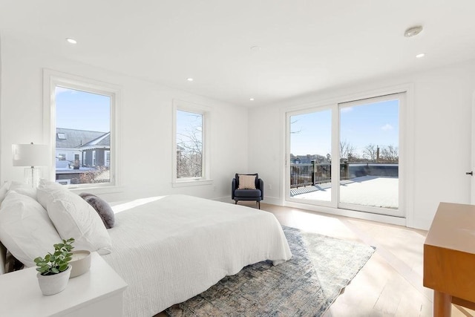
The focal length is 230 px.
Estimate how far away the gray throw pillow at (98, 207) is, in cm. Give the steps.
Endpoints: (82, 192), (112, 228)
Real span ~ 36.9 cm
Span in pixels = sqrt((112 - 82)**2 + (228 - 192)**2) = 47 px
Distance from the camera = focal length * real span / span in pixels = 230 * 36.9 / 47 = 180.6 cm
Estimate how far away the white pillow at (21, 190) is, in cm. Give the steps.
Endpoints: (10, 184), (36, 193)
Real span ~ 21.7 cm
Span in pixels = sqrt((36 - 10)**2 + (193 - 184)**2) = 28 px
Distance from the camera = focal length * real span / span in pixels = 230 * 21.7 / 28 = 178.2 cm
